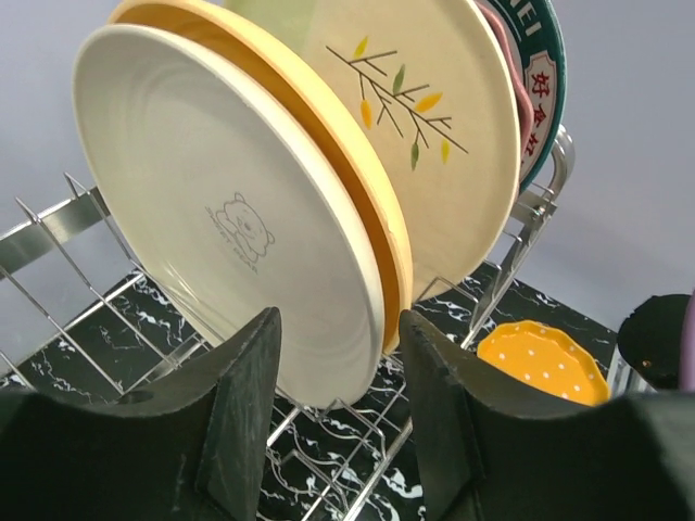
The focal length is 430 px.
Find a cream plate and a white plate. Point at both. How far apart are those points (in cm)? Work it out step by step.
Cream plate: pixel (416, 67), depth ~ 19.8 cm
White plate: pixel (230, 206), depth ~ 21.1 cm
Offset in the image plane ~ 11.1 cm
Depth offset = 21.1 - 19.8 = 1.3 cm
Distance = sqrt(offset in the image plane**2 + depth offset**2) = sqrt(11.1**2 + 1.3**2) = 11.2 cm
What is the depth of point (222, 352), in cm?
10.1
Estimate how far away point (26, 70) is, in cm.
40.4
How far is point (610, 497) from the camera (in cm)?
3.9
